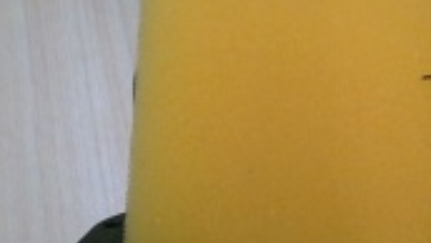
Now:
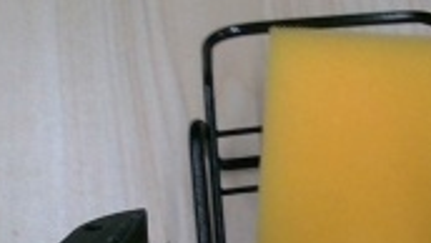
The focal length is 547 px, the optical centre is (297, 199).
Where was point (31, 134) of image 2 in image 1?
[1, 92]
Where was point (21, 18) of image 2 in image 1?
out of view
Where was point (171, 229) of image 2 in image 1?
hidden
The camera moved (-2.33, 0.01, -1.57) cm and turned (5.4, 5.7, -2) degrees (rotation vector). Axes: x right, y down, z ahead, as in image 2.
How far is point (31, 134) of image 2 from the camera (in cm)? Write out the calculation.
In image 1: (1, 92)
Lens distortion: small
With the camera's turn undone = (1, 92) rotated by (-5.4, -5.7, 2) degrees = (-65, 128)
Shift in x = -65 - 31 = -96 px
Pixels from centre = -65 - 297 = -362 px
Depth = (focal length · move right - pixels from centre · move ahead) / shift = (547 · (-2.33) - (-362) · (-1.57)) / (-96) = (-1274.51 - 568.34) / (-96) = -1842.85 / (-96) = 19.2 cm
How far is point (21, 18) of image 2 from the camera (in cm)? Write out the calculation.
In image 1: out of view, so can't triangulate
Depth ≈ 20.1 cm
